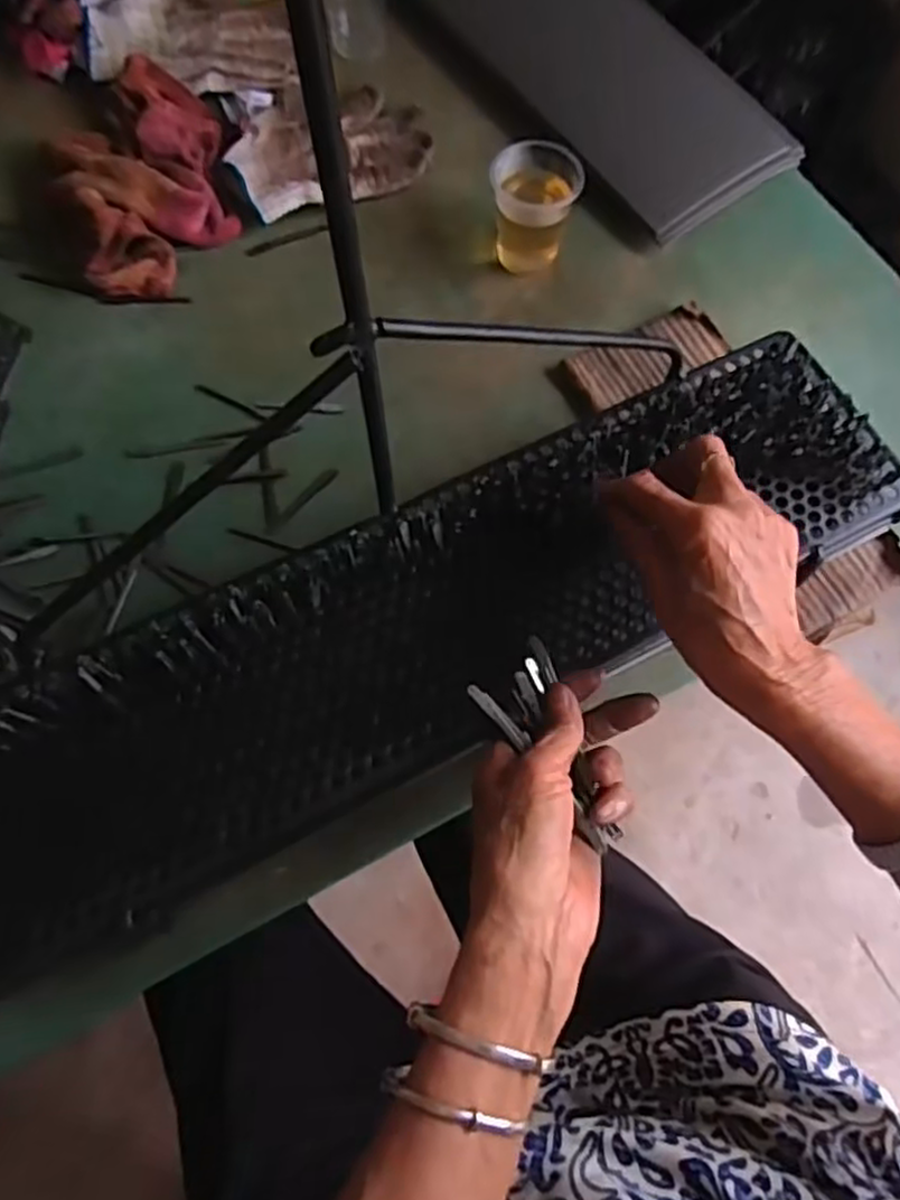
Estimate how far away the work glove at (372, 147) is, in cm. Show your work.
Edges: (222, 161), (421, 113)
Physical span: about 17.0 cm
Apparent span = sqrt((421 - 222)^2 + (161 - 113)^2) = 205 px
Focal length: about 770 px
Distance from the camera = focal length * physical span / apparent span = 770 * 17.0 / 205 = 63.9 cm
